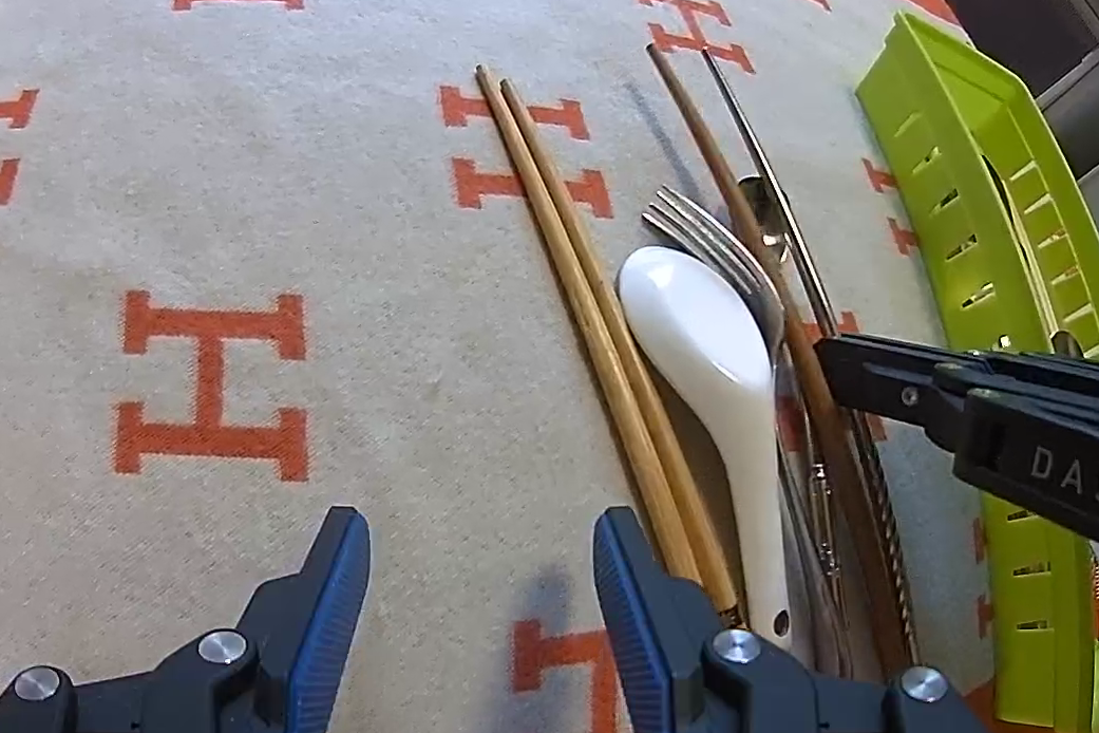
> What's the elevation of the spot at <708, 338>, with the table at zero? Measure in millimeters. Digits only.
17
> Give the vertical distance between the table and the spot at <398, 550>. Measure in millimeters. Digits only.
0
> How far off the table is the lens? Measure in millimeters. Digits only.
145
